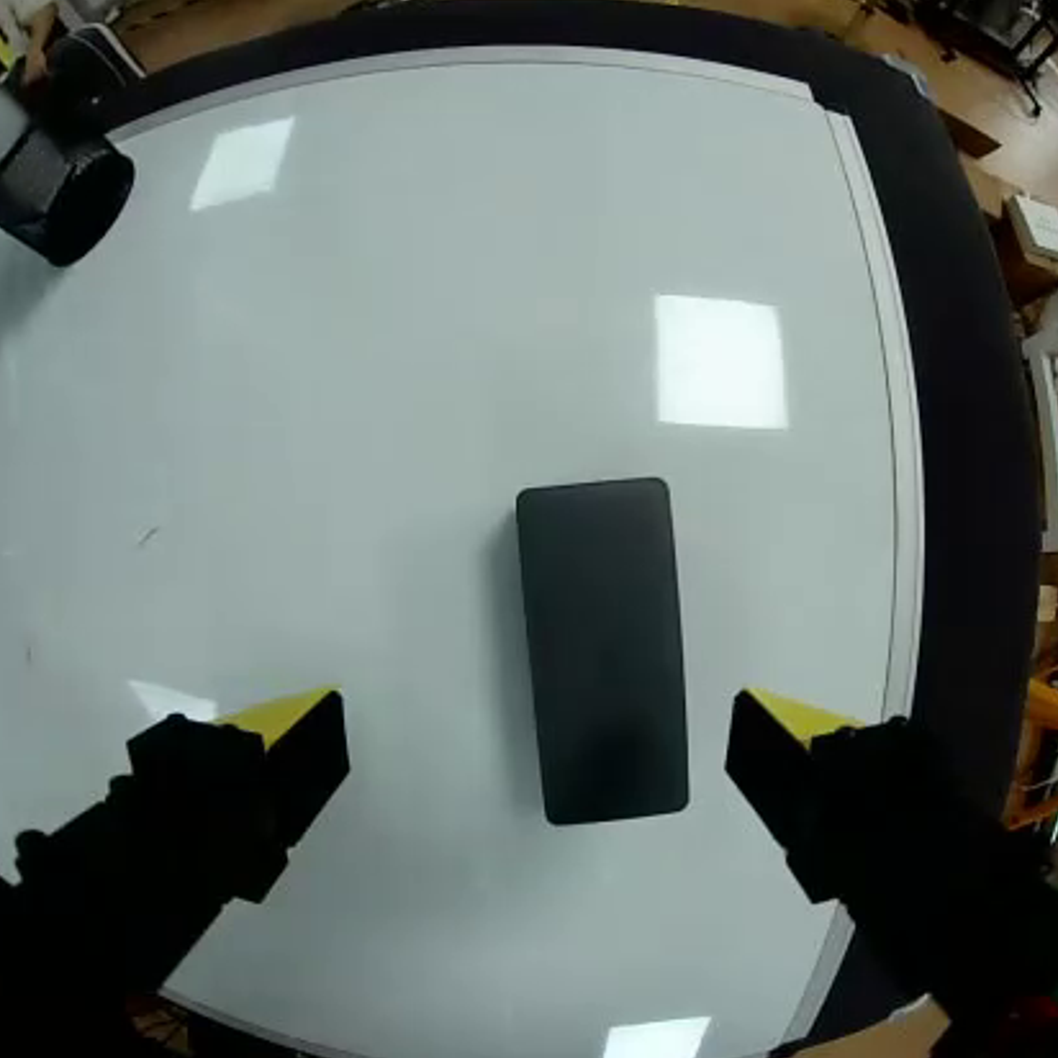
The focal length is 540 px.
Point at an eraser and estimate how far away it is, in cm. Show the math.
Pixel: (604, 648)
Edges: (527, 659), (680, 644)
Apparent size = sqrt((680 - 527)^2 + (659 - 644)^2) = 154 px
Real size: about 4.5 cm
Distance from the camera = focal length * real size / apparent size = 540 * 4.5 / 154 = 15.8 cm
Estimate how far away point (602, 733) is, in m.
0.150
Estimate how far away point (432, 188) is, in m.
0.210
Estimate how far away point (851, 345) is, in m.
0.200
